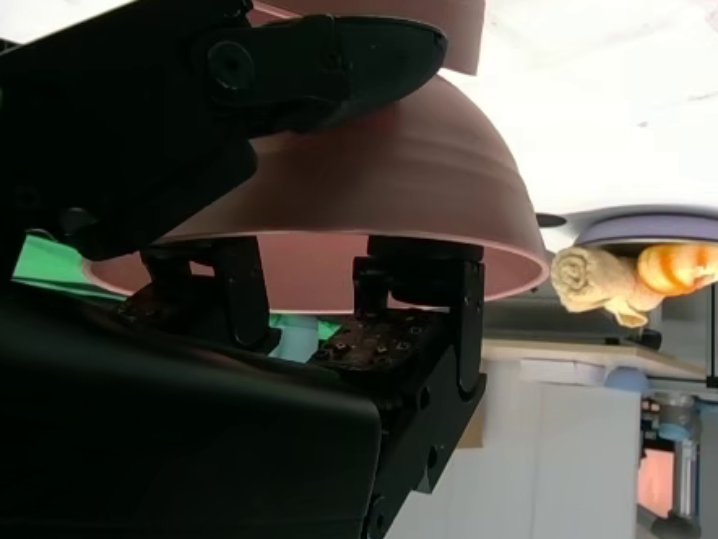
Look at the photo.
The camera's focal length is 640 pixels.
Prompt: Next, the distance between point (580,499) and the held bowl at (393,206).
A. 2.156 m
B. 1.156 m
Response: A

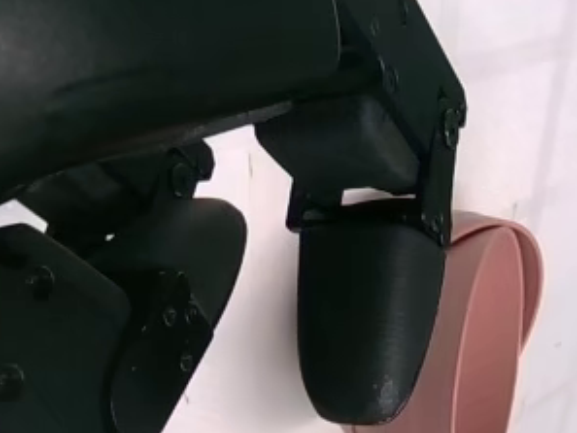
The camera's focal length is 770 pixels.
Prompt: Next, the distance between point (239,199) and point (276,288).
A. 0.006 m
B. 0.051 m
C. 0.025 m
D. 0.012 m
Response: B

